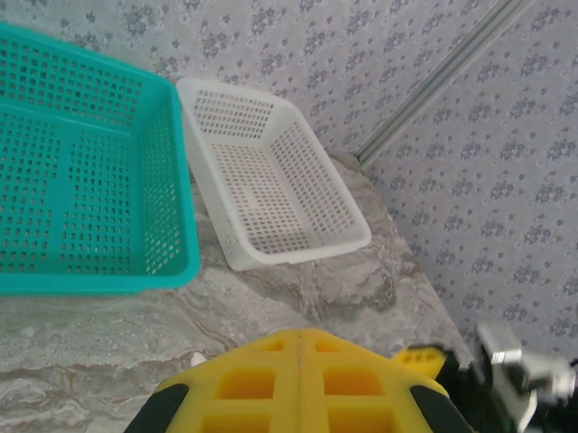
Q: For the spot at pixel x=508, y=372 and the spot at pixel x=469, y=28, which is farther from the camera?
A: The spot at pixel x=469, y=28
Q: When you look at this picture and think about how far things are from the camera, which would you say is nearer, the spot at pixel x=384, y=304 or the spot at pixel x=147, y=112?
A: The spot at pixel x=147, y=112
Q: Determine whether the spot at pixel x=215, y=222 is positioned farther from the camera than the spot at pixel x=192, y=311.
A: Yes
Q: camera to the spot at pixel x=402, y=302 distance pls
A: Roughly 71.5 cm
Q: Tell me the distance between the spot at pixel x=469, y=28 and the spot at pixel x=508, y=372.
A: Roughly 75.4 cm
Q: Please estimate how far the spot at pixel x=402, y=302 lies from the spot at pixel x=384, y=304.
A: Roughly 5.7 cm
